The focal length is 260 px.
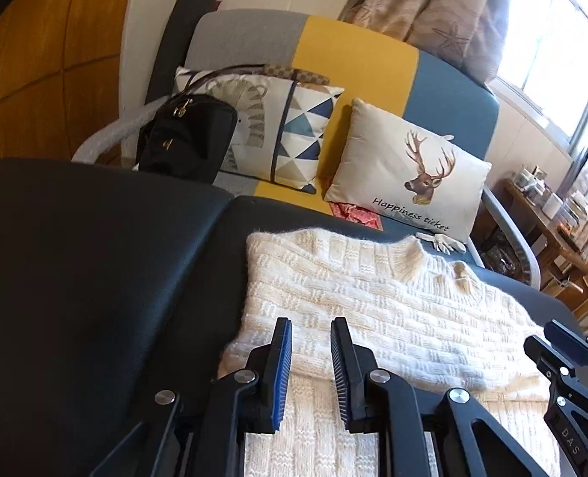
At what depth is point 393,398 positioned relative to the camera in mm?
62

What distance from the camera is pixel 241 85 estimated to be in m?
0.627

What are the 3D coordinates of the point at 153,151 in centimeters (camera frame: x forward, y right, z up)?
(61.9, -38.5, 24.2)

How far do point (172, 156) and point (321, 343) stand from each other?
0.602 metres

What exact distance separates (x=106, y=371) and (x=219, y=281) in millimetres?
141

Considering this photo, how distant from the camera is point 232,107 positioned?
0.599 m

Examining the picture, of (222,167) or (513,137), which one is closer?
(222,167)

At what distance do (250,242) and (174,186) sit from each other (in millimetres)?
175

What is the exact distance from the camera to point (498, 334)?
0.812ft

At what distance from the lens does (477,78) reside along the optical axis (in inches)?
24.81

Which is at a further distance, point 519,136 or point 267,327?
point 519,136

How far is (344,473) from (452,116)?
3.112 feet

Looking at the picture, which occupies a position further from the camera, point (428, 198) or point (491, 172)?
point (491, 172)

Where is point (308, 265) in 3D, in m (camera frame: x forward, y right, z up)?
(0.258, 0.014, -0.027)

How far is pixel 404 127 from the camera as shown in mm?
657

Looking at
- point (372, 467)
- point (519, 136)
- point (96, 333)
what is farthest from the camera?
point (519, 136)

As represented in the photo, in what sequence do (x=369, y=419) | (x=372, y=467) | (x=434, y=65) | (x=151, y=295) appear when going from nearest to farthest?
(x=369, y=419) → (x=372, y=467) → (x=151, y=295) → (x=434, y=65)

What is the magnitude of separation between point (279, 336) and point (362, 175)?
65.9 cm

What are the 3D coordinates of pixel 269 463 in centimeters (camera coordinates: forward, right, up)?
(12.5, -1.9, -14.6)

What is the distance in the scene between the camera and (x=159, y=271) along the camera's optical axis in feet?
0.790

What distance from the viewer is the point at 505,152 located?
93.6 cm

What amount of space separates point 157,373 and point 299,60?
32.30 inches

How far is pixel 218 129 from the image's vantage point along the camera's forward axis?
57.5cm
